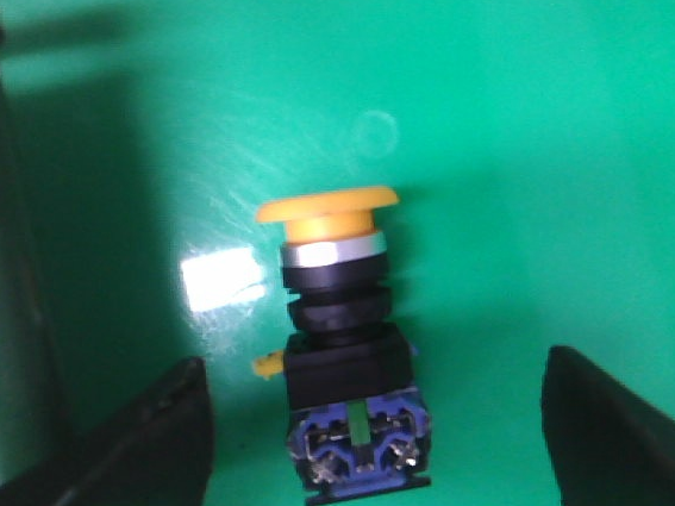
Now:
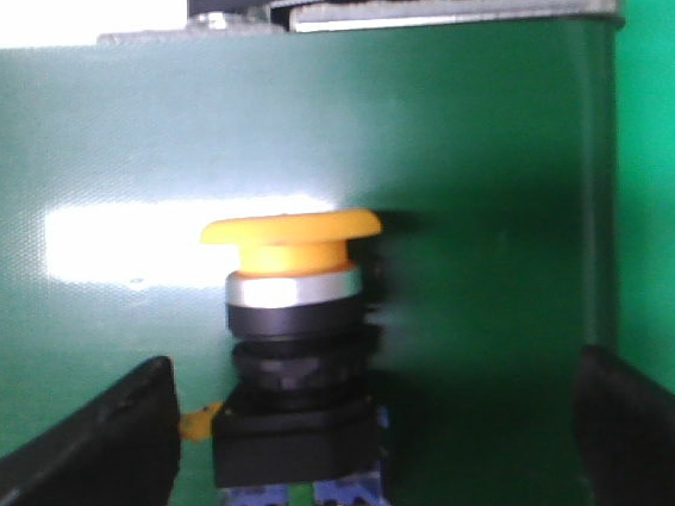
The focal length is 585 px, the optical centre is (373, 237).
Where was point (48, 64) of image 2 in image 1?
out of view
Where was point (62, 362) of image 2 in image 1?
out of view
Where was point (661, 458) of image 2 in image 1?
on the gripper
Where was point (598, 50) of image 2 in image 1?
out of view
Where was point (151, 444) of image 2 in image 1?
on the gripper
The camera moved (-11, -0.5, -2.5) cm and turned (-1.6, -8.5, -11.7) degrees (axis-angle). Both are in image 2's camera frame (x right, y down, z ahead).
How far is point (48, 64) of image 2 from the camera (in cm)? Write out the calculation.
In image 1: out of view, so can't triangulate
Depth by eye ≈ 15.0 cm
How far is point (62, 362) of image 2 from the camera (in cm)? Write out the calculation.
In image 1: out of view, so can't triangulate
Depth by eye ≈ 15.2 cm
